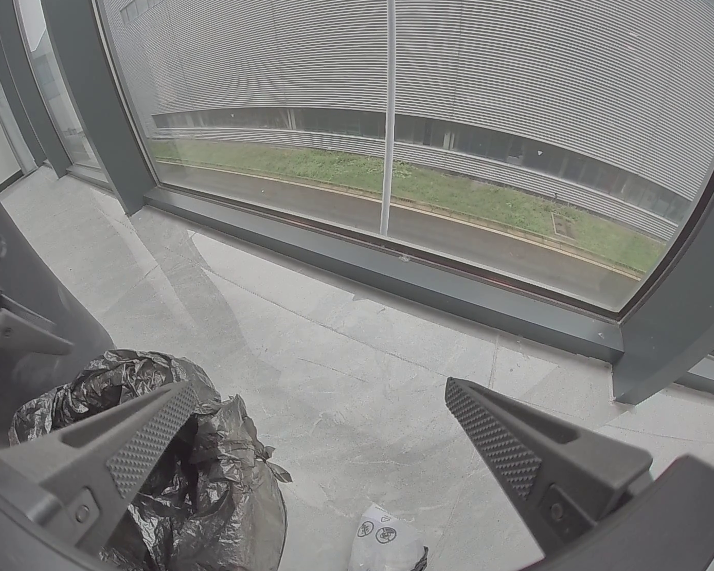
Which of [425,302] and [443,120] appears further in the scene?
[425,302]

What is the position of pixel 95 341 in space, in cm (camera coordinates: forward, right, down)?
(32.4, -43.2, 11.1)

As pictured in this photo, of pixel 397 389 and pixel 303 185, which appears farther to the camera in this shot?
pixel 303 185

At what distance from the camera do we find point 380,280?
52.1 cm

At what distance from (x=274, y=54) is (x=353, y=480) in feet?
2.259

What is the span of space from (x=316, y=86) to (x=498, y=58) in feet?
0.953

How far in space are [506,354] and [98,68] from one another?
49.98 inches

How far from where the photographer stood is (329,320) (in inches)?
19.48

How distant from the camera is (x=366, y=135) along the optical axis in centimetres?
41.7

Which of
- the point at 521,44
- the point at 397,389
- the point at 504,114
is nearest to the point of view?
the point at 521,44

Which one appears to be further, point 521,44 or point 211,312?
point 211,312

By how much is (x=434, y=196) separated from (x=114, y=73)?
3.253 feet

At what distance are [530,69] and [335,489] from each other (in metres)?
0.610

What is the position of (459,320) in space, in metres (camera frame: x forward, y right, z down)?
(0.494, 0.190, 0.068)

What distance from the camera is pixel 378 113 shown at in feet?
1.251

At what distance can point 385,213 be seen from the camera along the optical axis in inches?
20.37

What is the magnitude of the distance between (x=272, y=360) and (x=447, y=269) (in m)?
0.361

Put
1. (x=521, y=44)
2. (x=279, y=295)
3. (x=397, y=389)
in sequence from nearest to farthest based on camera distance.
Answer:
1. (x=521, y=44)
2. (x=397, y=389)
3. (x=279, y=295)

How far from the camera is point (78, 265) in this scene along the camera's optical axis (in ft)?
1.854

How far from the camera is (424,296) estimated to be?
50.0 cm

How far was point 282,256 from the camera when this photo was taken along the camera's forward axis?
59.7 cm

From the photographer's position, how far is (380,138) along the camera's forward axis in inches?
16.22

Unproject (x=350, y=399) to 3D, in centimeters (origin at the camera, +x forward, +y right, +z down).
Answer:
(40.7, -0.7, 17.6)
